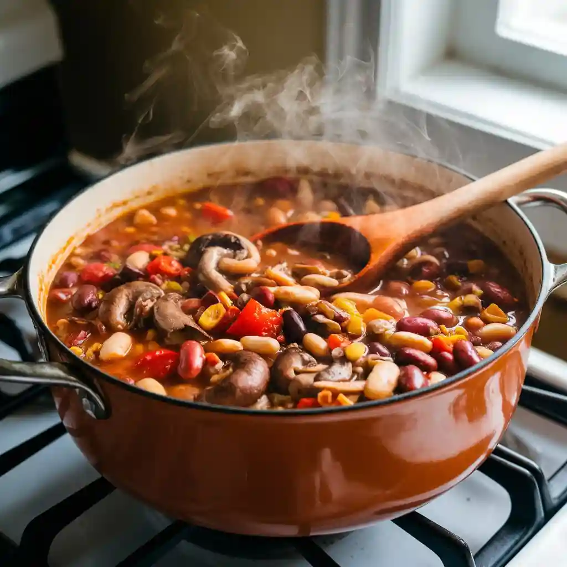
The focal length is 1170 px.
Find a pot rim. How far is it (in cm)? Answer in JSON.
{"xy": [315, 410], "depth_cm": 46.9}
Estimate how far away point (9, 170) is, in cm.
84.2
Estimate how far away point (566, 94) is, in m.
0.755
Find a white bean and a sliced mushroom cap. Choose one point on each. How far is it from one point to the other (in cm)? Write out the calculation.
White bean: at (381, 380), depth ≈ 53.0 cm
Sliced mushroom cap: at (240, 382), depth ≈ 53.3 cm
Offset across the image ≈ 6.4 cm
Depth offset = 53.3 - 53.0 = 0.3 cm
Distance = sqrt(offset across the image^2 + depth offset^2) = sqrt(6.4^2 + 0.3^2) = 6.4 cm
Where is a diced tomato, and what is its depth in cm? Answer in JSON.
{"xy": [256, 321], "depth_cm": 58.9}
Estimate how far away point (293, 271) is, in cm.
65.2
